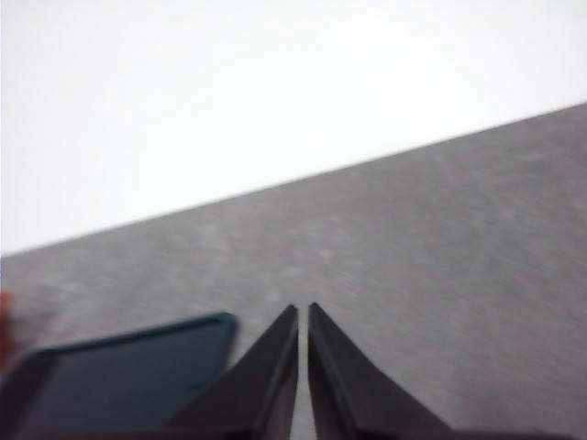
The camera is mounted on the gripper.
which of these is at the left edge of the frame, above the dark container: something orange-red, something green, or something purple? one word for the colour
Orange-red
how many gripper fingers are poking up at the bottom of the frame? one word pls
Two
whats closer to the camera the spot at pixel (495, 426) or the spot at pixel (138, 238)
the spot at pixel (495, 426)
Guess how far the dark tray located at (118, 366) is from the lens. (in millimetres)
418 mm
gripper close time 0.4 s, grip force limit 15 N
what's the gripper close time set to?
0.4 s
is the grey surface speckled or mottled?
Yes, it's mottled grey.
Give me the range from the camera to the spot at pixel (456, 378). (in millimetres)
299 mm
